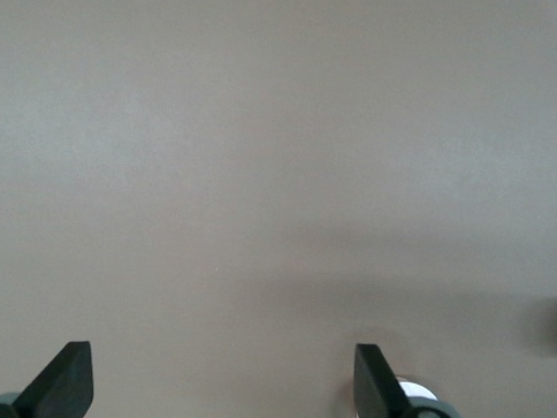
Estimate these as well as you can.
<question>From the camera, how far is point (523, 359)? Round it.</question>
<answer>roughly 67cm</answer>
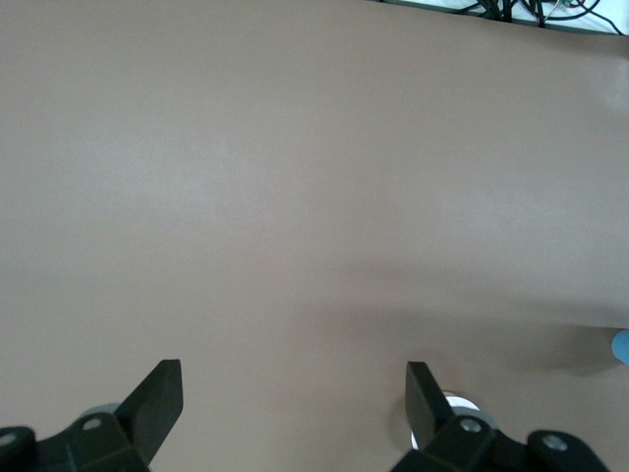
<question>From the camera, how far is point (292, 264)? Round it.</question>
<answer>roughly 61cm</answer>
